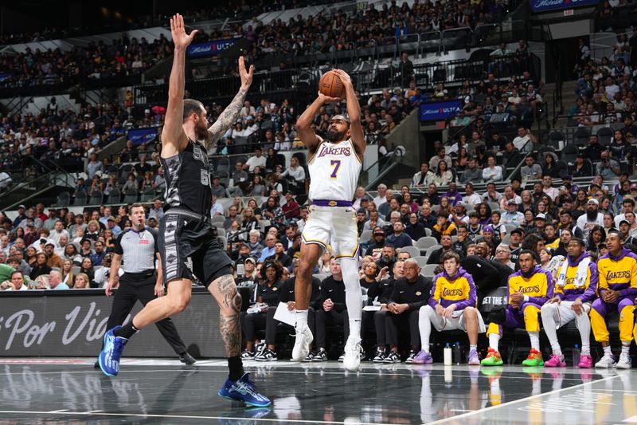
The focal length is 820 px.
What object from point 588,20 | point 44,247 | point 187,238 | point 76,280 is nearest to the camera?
point 187,238

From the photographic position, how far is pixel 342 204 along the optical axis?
7.68 metres

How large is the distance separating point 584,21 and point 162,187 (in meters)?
15.6

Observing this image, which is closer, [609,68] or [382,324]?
[382,324]

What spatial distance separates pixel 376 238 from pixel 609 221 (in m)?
3.94

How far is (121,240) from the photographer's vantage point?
35.9 ft

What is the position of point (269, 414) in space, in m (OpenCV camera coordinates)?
(-0.35, 1.42, 5.77)

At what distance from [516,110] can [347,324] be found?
11.7 meters

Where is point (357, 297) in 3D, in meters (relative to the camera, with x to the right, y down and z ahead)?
(0.37, 0.79, 7.70)

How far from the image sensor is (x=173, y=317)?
40.1 ft

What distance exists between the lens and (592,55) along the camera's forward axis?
2703 cm

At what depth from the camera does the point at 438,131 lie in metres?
24.1

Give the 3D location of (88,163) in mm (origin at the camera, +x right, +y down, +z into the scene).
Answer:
(-7531, -1619, 26828)

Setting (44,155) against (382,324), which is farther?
(44,155)

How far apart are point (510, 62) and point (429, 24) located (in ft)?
16.1

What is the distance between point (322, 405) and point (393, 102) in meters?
19.0

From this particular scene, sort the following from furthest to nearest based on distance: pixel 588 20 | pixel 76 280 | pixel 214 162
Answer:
pixel 588 20, pixel 214 162, pixel 76 280

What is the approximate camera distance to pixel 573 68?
2644 cm

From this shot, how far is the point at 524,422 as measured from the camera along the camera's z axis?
208 inches

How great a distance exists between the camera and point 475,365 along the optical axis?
10.2 meters

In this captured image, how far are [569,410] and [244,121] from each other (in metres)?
20.8

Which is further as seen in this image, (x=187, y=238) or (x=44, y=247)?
(x=44, y=247)

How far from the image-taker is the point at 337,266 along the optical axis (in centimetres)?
1210
